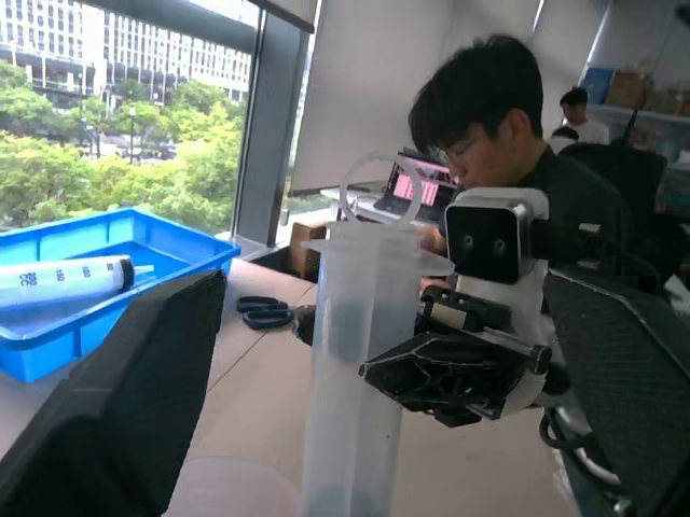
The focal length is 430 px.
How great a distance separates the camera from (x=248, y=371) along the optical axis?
487 millimetres

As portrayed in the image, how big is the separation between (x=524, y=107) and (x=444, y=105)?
137mm

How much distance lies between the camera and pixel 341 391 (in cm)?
19.4

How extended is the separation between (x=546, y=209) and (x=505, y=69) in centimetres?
61.5

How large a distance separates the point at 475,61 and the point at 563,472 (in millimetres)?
614

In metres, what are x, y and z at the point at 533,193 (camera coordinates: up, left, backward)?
(0.032, -0.087, -0.204)

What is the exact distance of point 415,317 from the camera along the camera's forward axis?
21.5cm

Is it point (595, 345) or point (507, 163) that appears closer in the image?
point (595, 345)

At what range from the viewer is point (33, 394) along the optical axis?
389mm

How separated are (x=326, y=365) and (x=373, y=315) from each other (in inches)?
1.47

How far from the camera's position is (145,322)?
0.068 m

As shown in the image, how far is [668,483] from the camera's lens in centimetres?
6.1

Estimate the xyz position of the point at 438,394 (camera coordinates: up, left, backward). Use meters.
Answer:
(-0.057, -0.038, -0.187)

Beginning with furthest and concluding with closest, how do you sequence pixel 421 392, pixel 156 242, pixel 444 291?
pixel 156 242, pixel 444 291, pixel 421 392

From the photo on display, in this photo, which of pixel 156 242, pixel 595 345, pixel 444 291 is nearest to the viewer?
pixel 595 345

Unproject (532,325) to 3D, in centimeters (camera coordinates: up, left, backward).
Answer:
(-3.1, -8.9, -21.0)

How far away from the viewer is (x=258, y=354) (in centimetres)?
51.9

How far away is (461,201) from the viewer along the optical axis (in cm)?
22.0

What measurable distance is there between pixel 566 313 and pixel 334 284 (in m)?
0.107

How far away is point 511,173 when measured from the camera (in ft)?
2.568

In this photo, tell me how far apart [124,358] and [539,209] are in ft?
0.611

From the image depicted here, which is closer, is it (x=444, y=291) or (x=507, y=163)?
(x=444, y=291)

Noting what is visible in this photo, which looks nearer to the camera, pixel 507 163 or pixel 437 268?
pixel 437 268
